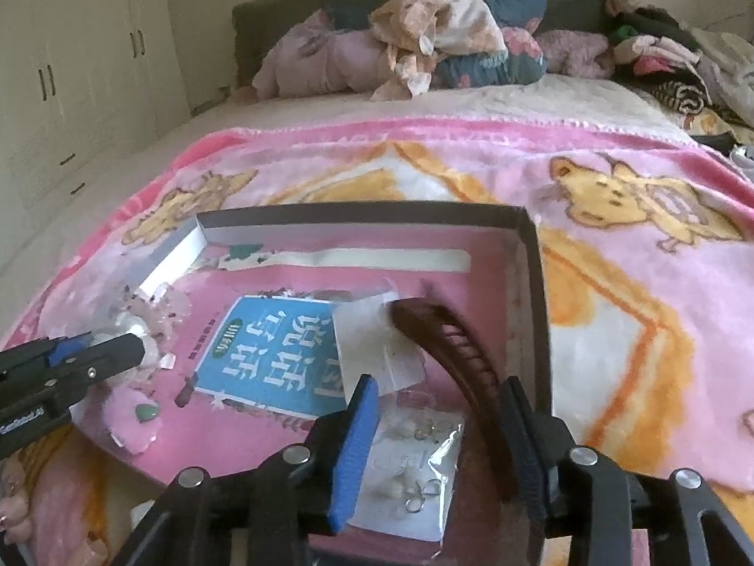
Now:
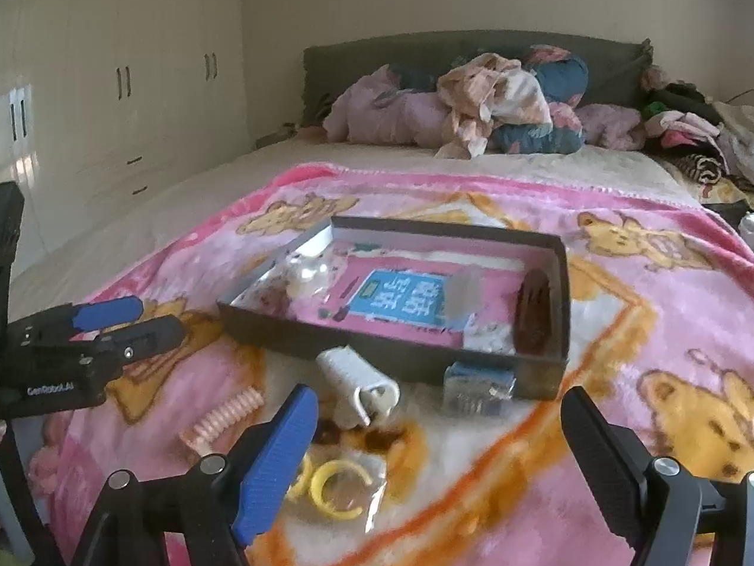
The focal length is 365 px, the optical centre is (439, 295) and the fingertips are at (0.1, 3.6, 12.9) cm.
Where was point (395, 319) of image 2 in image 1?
[252, 403]
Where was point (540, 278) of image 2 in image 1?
[495, 290]
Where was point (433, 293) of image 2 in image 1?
[315, 340]
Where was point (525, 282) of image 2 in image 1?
[471, 296]
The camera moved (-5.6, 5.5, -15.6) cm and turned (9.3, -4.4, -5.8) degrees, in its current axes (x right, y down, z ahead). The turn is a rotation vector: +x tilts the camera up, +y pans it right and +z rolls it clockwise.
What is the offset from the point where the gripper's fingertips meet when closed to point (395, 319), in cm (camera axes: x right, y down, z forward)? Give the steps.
Same point in image 1: (252, 403)
Lens distortion: too large to triangulate
Depth by eye ≈ 32.7 cm
Right of the camera = (x - centre x) · depth / focal length = (395 - 439) · 32.7 / 365 = -3.9 cm
Down from the camera = (y - centre y) · depth / focal length = (319 - 295) · 32.7 / 365 = 2.2 cm
From the fingertips = (right, down, depth) - fingertips = (-3.9, 2.2, 32.7) - (0.1, 3.6, 12.9) = (-4.0, -1.4, 19.8) cm
Between the fingers? no
